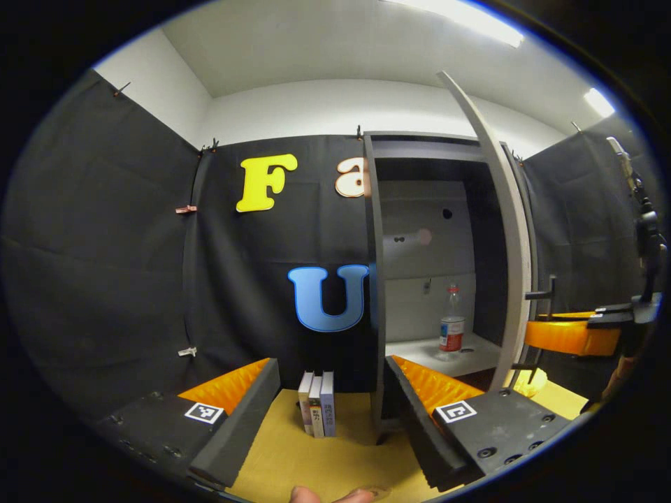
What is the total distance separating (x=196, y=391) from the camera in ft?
0.26

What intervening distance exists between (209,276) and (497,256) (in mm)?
1072

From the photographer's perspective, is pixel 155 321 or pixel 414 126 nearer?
pixel 155 321

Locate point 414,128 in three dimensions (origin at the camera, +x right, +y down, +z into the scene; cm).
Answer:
(42.0, -73.4, 95.7)

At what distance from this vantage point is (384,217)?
71.6cm

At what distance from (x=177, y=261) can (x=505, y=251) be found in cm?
118.1

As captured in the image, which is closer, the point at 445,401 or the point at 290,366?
the point at 445,401

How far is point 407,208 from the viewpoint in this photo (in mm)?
712

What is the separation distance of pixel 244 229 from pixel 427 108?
1.25 metres

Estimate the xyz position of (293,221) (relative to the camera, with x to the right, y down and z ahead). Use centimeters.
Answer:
(-17.1, -13.9, 90.2)

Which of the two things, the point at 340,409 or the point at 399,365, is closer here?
the point at 399,365

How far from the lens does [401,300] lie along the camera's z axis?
2.223 ft

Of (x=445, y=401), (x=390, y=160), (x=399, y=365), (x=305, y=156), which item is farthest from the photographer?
(x=305, y=156)

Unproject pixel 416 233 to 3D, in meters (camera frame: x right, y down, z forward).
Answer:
(0.267, -0.067, 0.698)

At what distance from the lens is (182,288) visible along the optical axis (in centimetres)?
80.4

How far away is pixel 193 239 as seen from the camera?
33.58 inches

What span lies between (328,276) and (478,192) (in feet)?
2.13

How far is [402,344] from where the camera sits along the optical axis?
639 mm

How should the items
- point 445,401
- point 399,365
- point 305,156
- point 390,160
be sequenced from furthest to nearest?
point 305,156
point 390,160
point 399,365
point 445,401

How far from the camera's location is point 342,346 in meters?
0.83

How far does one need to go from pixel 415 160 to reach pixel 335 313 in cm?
67.2

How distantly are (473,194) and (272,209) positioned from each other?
78.7 cm

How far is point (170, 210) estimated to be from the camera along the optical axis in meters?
0.76
